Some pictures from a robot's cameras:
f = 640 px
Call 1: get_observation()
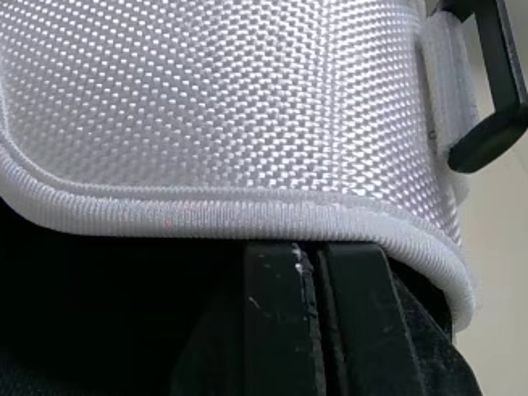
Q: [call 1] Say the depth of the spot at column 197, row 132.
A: 8.8 cm
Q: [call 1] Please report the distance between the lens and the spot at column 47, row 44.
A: 9.9 cm
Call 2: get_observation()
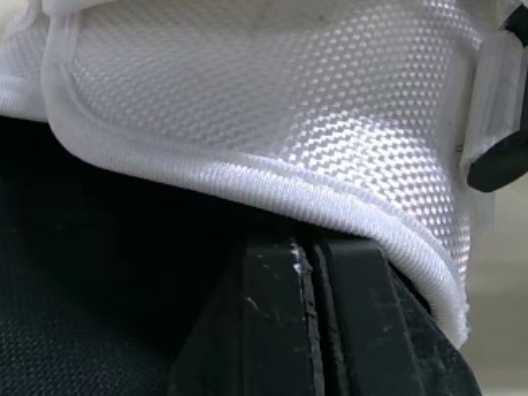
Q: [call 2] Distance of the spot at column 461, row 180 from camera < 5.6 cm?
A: No
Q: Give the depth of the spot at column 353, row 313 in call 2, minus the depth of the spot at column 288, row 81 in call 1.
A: -2.7 cm
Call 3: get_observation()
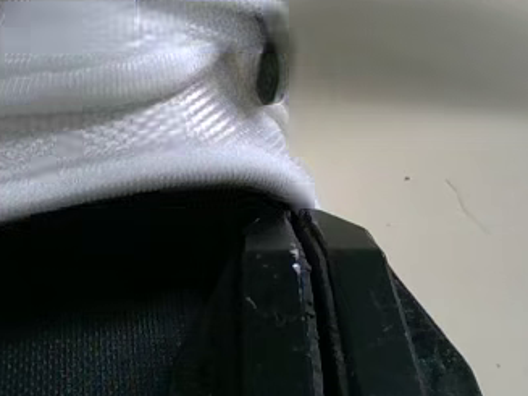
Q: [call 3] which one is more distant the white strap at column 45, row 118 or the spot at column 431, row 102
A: The spot at column 431, row 102
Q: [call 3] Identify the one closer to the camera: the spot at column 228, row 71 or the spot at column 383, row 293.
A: The spot at column 383, row 293
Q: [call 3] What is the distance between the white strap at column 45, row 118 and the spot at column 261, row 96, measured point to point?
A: 3.4 cm
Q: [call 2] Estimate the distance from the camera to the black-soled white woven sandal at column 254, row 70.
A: 8.6 cm
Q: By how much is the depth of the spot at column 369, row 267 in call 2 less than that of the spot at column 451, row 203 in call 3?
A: 7.4 cm
